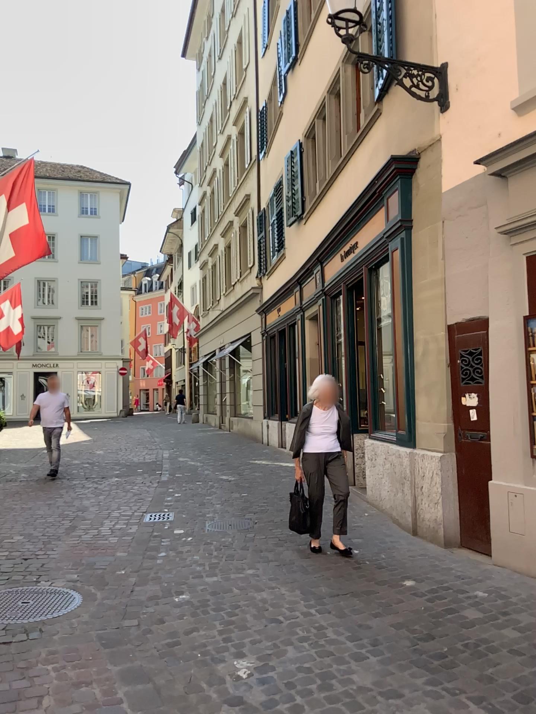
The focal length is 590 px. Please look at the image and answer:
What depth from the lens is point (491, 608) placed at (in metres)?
3.61

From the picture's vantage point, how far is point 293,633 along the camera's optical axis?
11.1 feet

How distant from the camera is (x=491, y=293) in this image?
15.0 feet

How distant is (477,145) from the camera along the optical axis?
4.76 metres

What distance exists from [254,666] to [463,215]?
12.0 ft

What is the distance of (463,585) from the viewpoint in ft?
13.1

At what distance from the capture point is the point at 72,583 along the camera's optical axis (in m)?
4.30

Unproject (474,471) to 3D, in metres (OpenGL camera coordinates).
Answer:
(1.63, -0.93, -4.73)

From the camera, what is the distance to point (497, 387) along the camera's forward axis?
449 centimetres

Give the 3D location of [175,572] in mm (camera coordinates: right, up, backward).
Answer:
(-712, -1656, -4539)

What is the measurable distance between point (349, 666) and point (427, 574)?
1489 mm

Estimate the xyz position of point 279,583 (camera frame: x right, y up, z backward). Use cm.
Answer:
(7, -162, -423)

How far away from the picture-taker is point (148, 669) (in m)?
3.04

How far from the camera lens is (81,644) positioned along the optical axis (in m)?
3.30
